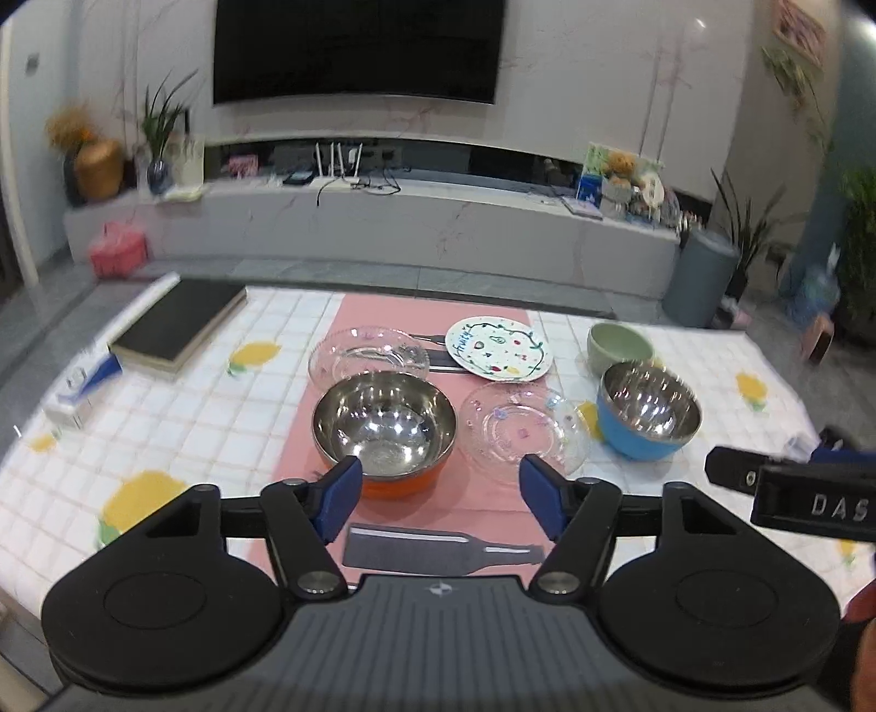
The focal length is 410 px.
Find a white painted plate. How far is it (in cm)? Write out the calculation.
Position in the image: (500, 349)
Edges: (446, 341), (552, 358)
Apparent size = √((552 − 446)² + (358 − 341)²) = 107 px
Physical size ≈ 15.2 cm
Distance from the camera = focal length × physical size ÷ apparent size = 410 × 15.2 ÷ 107 = 58.2 cm
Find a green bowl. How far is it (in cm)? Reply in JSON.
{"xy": [630, 344], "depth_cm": 55.8}
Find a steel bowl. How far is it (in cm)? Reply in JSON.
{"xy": [649, 414], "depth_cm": 44.2}
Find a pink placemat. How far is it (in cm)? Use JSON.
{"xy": [466, 505], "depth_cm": 37.7}
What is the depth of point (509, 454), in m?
0.430
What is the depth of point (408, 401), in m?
0.397
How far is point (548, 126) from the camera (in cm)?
151.9
